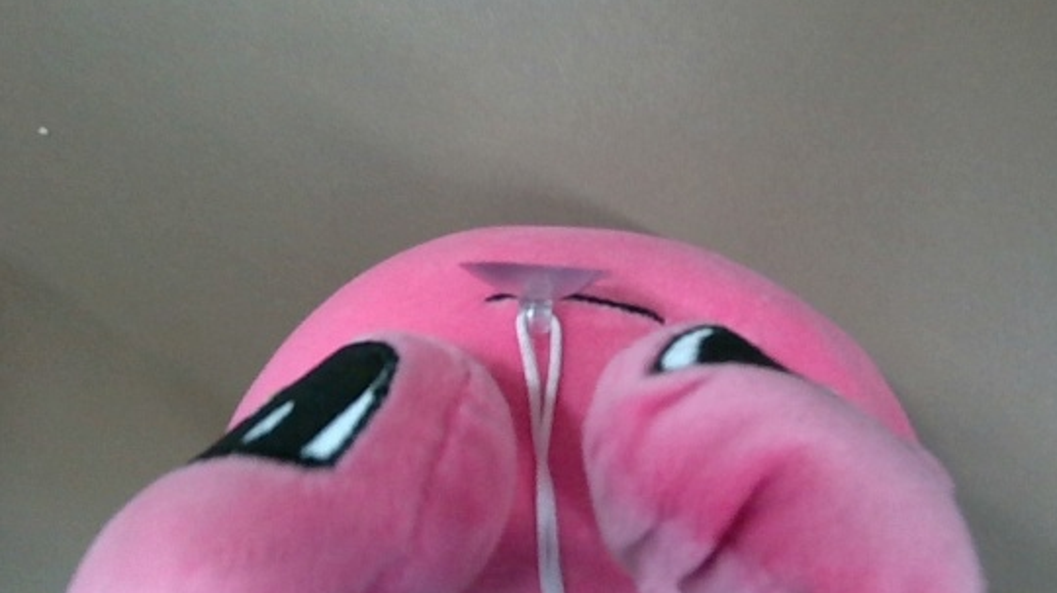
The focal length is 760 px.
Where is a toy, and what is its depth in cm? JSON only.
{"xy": [607, 464], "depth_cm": 12.8}
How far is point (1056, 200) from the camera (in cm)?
24.1
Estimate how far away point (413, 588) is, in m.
0.123
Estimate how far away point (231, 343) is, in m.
0.272
